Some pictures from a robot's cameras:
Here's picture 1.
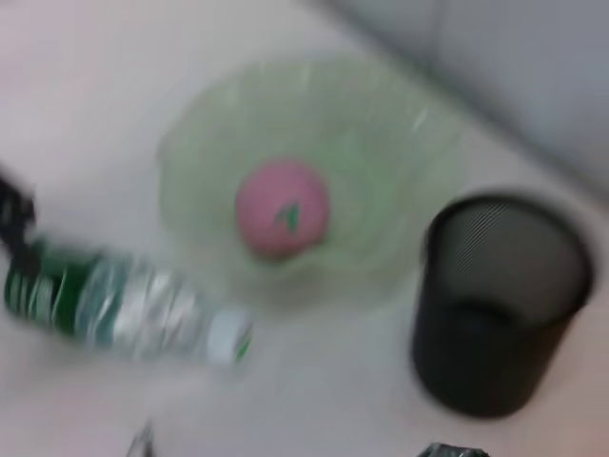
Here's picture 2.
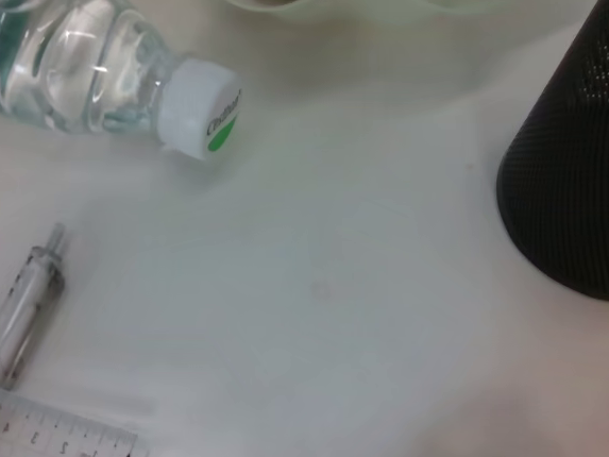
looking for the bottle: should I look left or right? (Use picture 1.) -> left
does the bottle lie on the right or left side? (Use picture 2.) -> left
